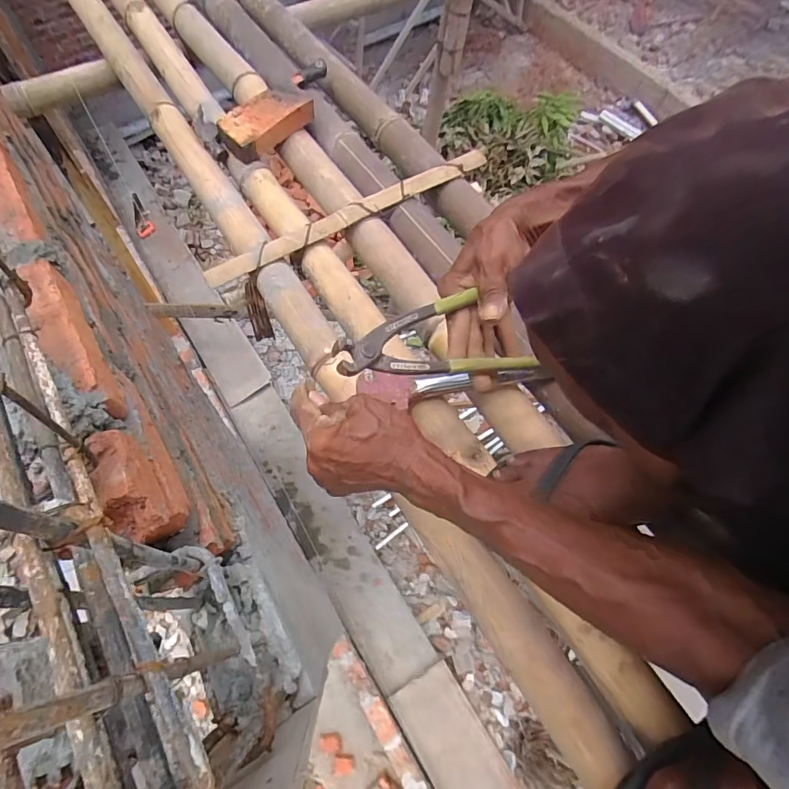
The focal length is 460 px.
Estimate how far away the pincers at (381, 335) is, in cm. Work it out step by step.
Edge pixels: (337, 367), (538, 362)
Actual size ≈ 18.0 cm
Size in the image = √((538 - 337)² + (367 - 362)²) = 201 px
Distance = focal length · actual size / size in the image = 460 · 18.0 / 201 = 41.2 cm
